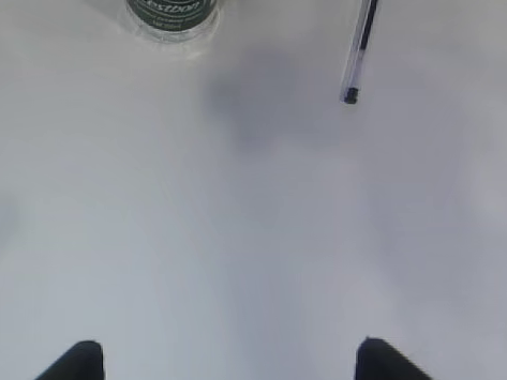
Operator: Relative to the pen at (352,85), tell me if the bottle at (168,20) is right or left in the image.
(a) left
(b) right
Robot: a
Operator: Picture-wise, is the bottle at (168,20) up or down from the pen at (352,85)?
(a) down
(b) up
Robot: b
